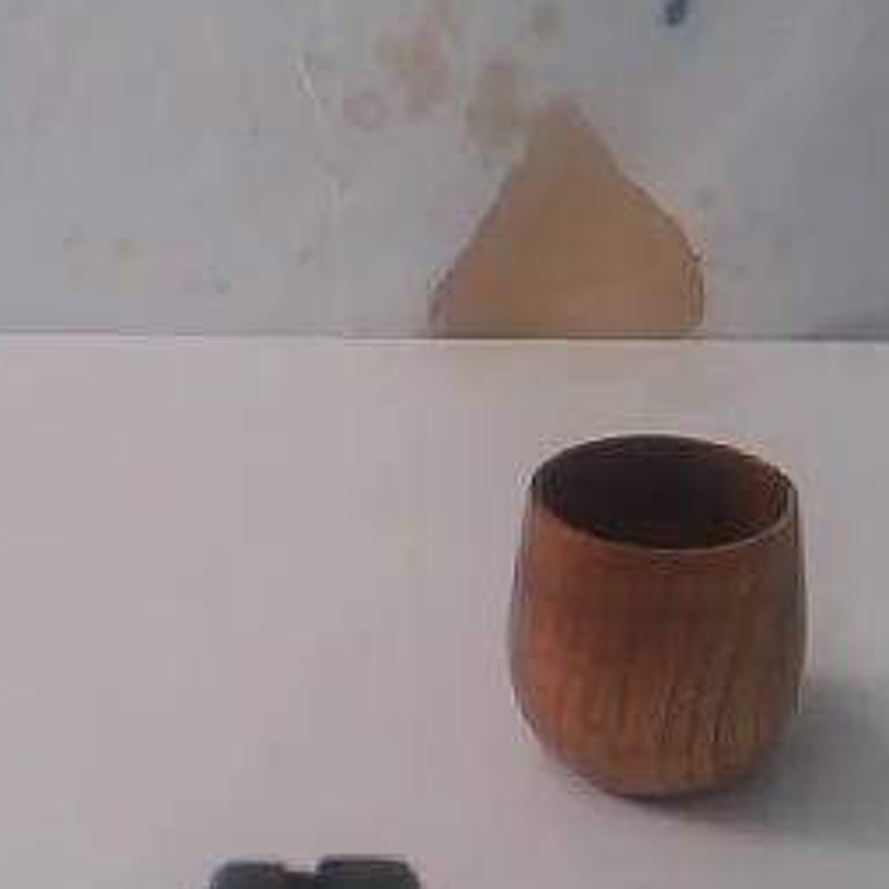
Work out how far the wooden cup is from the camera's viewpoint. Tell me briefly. Somewhere near 41.4 cm.
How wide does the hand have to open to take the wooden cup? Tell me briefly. It measures about 7.3 cm.
